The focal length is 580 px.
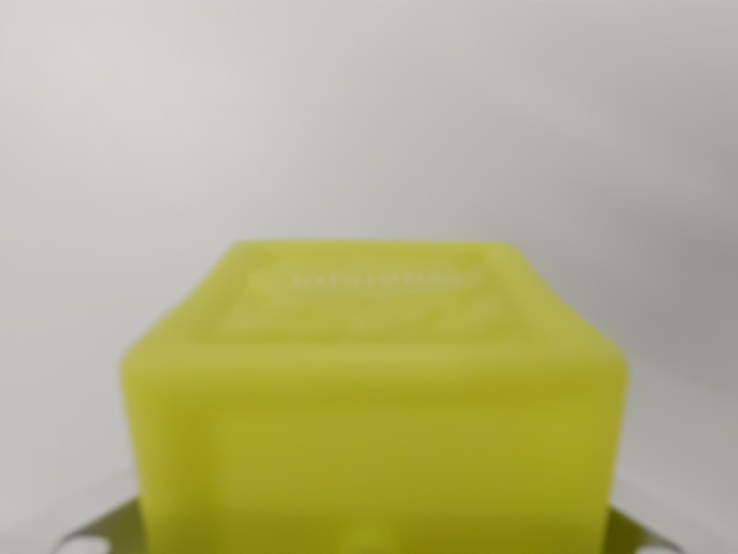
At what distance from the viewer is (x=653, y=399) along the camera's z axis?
0.39 meters

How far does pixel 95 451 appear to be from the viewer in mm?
400

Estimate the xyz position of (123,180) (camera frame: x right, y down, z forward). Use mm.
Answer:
(-152, -59, 351)

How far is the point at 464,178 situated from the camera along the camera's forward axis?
1.142 feet

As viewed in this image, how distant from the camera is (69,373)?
0.39 metres

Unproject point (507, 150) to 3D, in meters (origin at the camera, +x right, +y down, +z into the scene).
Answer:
(0.076, -0.075, 0.344)

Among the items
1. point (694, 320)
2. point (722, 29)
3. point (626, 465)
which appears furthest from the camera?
point (626, 465)

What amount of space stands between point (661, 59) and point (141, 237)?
0.32 meters

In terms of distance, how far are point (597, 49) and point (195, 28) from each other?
0.22 m

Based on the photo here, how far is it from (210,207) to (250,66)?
3.36 inches

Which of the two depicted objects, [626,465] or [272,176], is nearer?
[272,176]

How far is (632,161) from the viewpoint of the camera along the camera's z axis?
344 millimetres

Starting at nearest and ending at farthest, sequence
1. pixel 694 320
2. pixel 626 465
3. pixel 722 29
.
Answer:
1. pixel 722 29
2. pixel 694 320
3. pixel 626 465

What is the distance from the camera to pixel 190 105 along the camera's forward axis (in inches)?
13.34

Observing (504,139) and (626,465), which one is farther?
(626,465)

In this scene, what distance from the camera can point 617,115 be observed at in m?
0.34

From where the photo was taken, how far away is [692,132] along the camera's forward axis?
1.108ft

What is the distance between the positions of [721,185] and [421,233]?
17.8 centimetres

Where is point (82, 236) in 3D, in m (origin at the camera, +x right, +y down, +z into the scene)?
(-0.181, -0.026, 0.360)

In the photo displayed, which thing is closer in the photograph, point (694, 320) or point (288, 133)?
point (288, 133)

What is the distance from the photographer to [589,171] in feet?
1.14

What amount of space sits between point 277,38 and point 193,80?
0.177 ft

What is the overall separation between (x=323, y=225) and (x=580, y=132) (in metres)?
0.16
